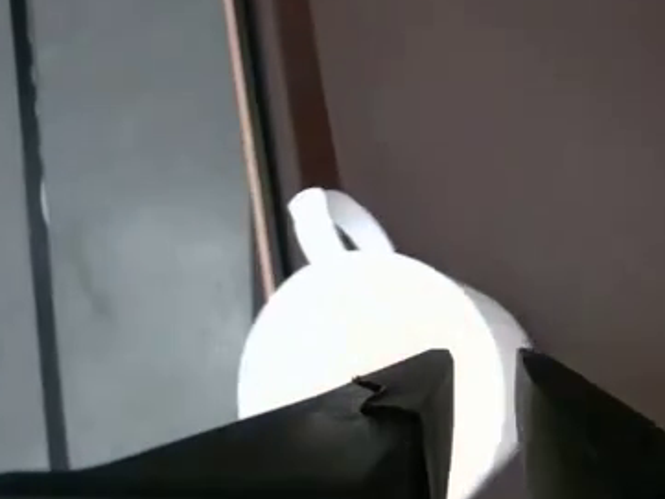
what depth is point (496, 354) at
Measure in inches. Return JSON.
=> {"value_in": 6.6}
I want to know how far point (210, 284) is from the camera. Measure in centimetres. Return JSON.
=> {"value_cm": 138.6}
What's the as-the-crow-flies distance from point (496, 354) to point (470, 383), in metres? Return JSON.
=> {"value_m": 0.011}
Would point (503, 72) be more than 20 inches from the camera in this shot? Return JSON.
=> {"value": false}
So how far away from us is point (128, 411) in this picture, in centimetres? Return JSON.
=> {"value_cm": 143.9}
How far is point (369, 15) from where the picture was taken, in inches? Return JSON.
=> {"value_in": 12.3}
